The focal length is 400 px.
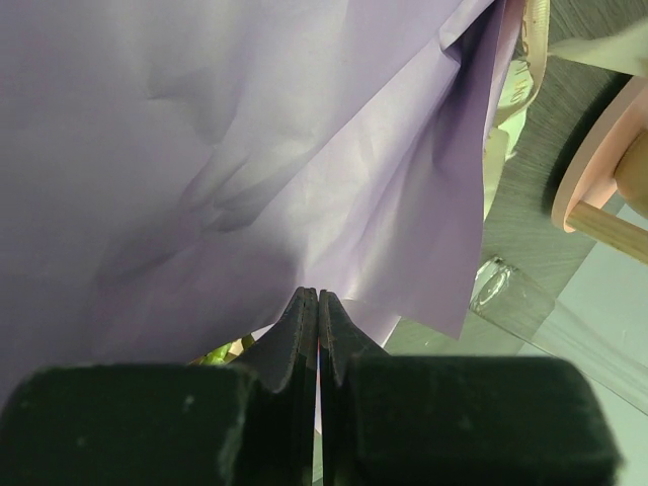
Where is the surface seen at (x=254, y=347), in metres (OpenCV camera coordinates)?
(-0.016, 0.023, 0.088)

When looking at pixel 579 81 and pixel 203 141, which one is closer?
pixel 203 141

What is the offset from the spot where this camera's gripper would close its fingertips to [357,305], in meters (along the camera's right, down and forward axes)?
(0.019, 0.011, 0.046)

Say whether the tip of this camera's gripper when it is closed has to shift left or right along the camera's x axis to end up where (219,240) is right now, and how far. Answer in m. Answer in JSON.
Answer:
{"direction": "left", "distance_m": 0.035}

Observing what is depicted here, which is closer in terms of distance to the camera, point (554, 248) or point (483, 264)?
point (483, 264)

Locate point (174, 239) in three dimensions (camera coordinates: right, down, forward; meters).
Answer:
(-0.050, -0.002, 0.133)

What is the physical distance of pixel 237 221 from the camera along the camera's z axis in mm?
142

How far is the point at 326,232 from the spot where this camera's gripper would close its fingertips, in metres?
0.030

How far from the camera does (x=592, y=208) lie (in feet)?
1.366

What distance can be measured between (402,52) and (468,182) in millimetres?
60

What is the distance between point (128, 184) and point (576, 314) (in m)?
0.916

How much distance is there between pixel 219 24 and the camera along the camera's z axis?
106mm

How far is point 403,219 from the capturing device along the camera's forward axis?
0.182m

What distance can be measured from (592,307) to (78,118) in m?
0.928

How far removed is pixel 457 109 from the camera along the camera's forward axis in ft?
0.541

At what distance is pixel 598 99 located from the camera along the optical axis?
37.8cm

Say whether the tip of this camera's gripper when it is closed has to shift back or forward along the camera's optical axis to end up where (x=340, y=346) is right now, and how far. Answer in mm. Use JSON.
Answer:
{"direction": "back", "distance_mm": 61}

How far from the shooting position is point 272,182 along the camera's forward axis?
0.465 ft

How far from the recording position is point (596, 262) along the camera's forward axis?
0.784m

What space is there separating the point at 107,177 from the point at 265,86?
54 millimetres

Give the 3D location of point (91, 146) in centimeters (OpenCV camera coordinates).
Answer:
(-6.2, -2.6, 10.5)

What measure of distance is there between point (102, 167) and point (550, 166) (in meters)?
0.405

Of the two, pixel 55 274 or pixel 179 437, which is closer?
pixel 179 437

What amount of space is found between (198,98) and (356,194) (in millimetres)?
75

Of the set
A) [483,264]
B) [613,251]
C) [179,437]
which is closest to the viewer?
[179,437]

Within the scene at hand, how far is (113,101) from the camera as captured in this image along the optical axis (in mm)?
103

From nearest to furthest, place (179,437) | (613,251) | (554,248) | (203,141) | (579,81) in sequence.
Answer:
(179,437)
(203,141)
(579,81)
(554,248)
(613,251)
